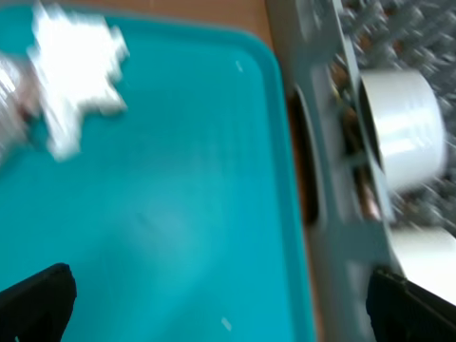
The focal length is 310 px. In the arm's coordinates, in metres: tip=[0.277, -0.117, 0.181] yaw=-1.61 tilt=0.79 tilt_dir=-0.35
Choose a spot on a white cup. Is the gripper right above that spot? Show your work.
White cup: at (402, 112)
Where the gripper would land: (156, 269)
Offset right in the picture ≈ 0.166 m
Offset up in the picture ≈ 0.119 m
Picture right, in the arm's axes = (cos(yaw), sin(yaw)) = (cos(-1.61), sin(-1.61)) = (-0.039, -0.999)
Picture up, in the arm's axes = (-sin(yaw), cos(yaw)) = (0.999, -0.039)
Move = offset right × picture right + offset up × picture up = 0.166 × (-0.039, -0.999) + 0.119 × (0.999, -0.039) = (0.112, -0.170) m
Target = tip + move = (0.277, -0.117) + (0.112, -0.170) = (0.389, -0.287) m
Distance to move = √(0.112² + (-0.170)²) = 0.204 m
Lined up (within 0.02 m)? 0.204 ≥ 0.02, so no
